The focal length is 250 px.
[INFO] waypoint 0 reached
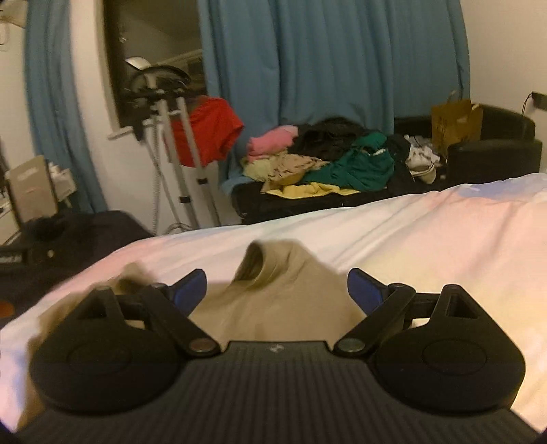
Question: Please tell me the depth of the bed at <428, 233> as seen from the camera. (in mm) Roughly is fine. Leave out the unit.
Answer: 319

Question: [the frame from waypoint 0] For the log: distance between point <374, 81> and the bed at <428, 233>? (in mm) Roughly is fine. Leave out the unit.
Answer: 1035

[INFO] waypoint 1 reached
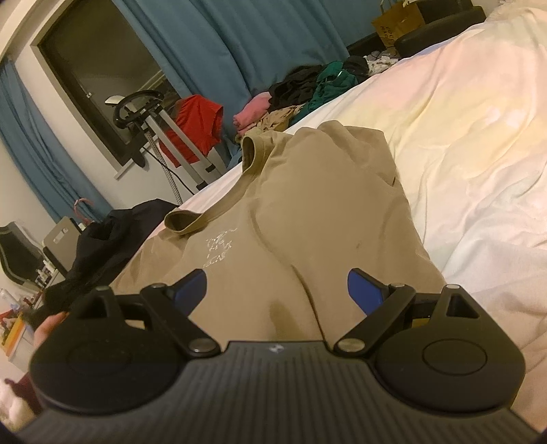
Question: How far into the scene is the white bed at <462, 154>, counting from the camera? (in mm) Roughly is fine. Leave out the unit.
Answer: 206

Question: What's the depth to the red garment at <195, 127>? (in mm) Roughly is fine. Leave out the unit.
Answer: 1021

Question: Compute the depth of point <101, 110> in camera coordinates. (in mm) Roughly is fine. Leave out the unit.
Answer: 1320

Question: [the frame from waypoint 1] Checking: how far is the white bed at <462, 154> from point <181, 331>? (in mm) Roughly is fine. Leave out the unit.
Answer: 278

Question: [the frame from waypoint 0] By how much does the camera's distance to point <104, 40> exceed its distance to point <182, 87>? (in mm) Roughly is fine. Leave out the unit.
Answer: 211

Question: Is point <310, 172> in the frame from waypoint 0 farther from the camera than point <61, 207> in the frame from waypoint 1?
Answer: no

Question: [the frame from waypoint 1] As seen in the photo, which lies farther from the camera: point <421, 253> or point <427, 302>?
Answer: point <421, 253>

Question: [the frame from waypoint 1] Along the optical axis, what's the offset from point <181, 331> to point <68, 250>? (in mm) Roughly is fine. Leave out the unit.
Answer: 985

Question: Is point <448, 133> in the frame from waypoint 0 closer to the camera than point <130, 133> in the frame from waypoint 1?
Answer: yes

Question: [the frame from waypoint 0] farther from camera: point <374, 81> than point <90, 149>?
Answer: no

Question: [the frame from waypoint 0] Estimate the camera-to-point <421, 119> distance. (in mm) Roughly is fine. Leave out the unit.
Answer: 1153

